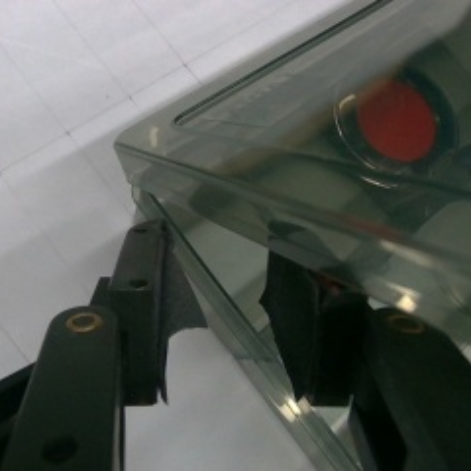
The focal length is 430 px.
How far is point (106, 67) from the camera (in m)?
0.177
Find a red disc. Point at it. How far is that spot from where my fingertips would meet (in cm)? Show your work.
Where the fingertips would meet: pixel (213, 264), depth ≈ 11.4 cm
Red disc: pixel (395, 112), depth ≈ 18.6 cm
Forward = object depth - fingertip depth = 18.6 - 11.4 = 7.2 cm
Right of the fingertips ≈ 8.6 cm
Down from the fingertips ≈ -6.2 cm
Distance = √(forward² + right² + down²) = √(7.2² + 8.6² + (-6.2)²) = 12.8 cm
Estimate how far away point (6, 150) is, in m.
0.159
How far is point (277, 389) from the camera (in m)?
0.153
